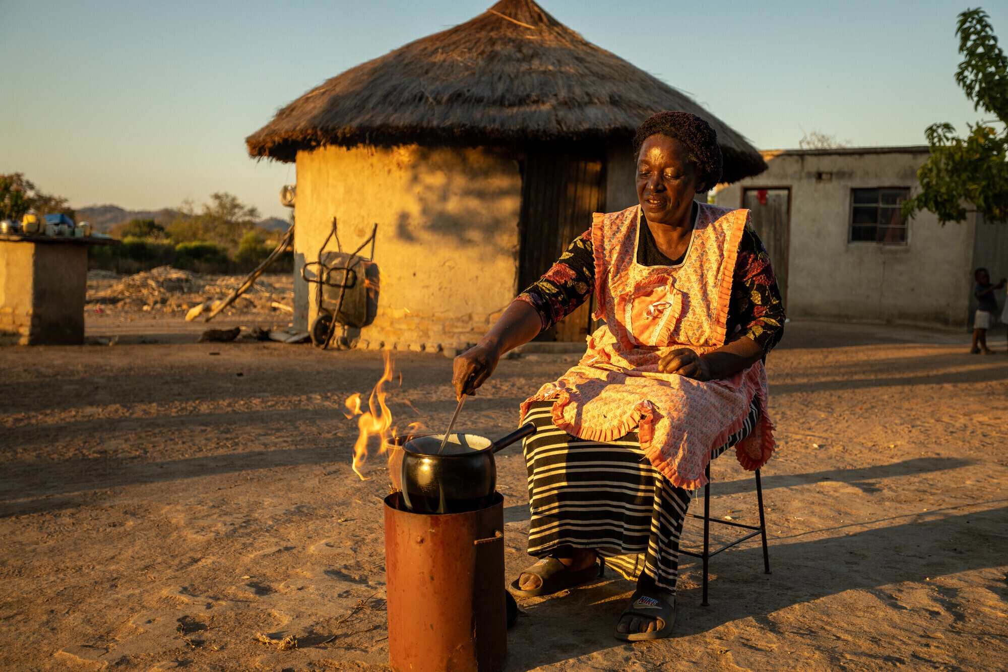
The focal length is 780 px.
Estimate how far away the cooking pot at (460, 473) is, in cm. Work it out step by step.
Endpoints: (402, 447), (535, 432)
Physical size: about 33.4 cm
Apparent size = sqrt((535 - 402)^2 + (447 - 432)^2) = 134 px
Distance from the camera = focal length * physical size / apparent size = 780 * 33.4 / 134 = 194.4 cm
